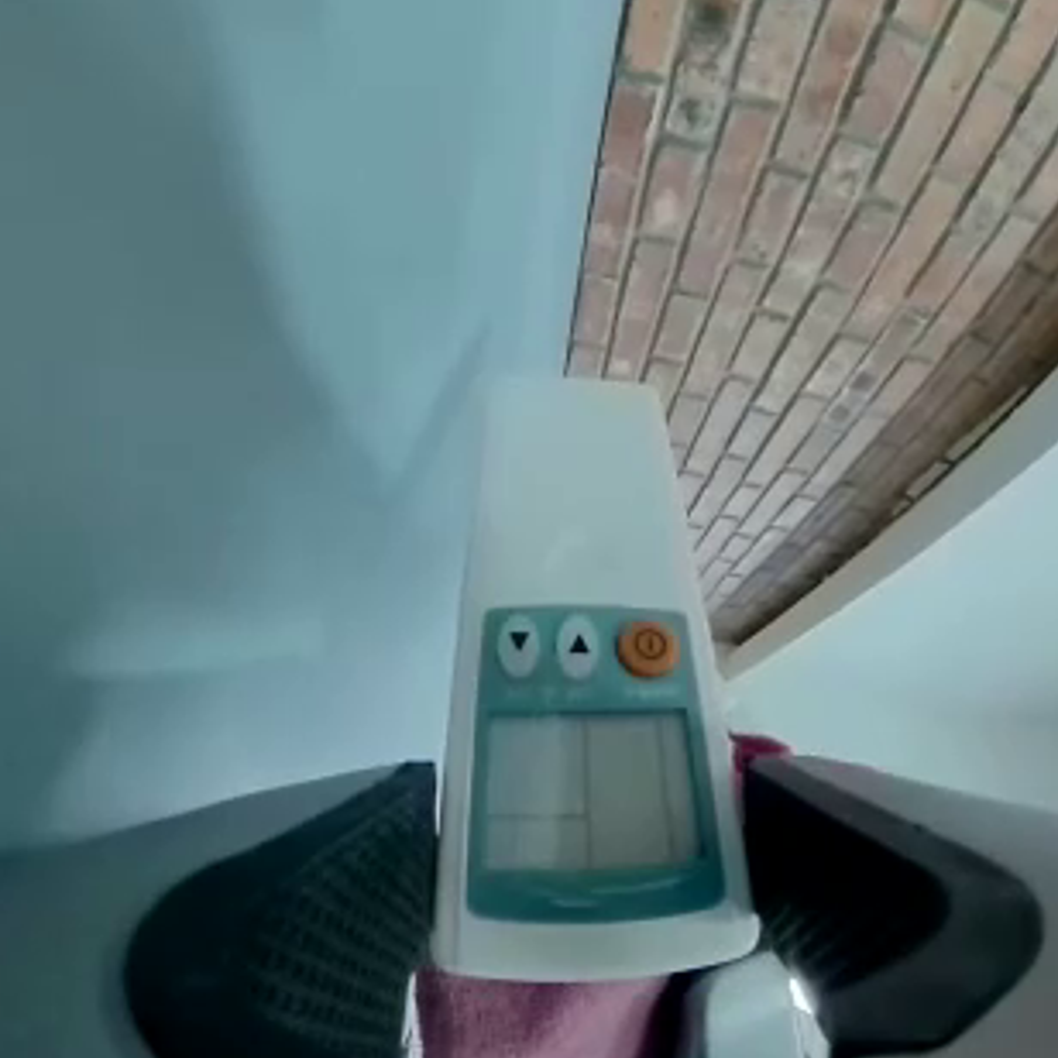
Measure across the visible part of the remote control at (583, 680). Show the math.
Real size ≈ 5.0 cm
Endpoints: (455, 680), (719, 680)
Size in pixels = 719 - 455 = 264 px
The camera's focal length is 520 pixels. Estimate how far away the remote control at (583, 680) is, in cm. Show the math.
Distance from the camera = focal length × real size / size in pixels = 520 × 5.0 / 264 = 9.8 cm
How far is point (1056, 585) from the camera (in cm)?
84.7
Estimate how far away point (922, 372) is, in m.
0.65
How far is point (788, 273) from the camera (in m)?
0.57
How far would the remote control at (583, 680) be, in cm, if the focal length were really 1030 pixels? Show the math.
Distance from the camera = focal length × real size / size in pixels = 1030 × 5.0 / 264 = 19.5 cm
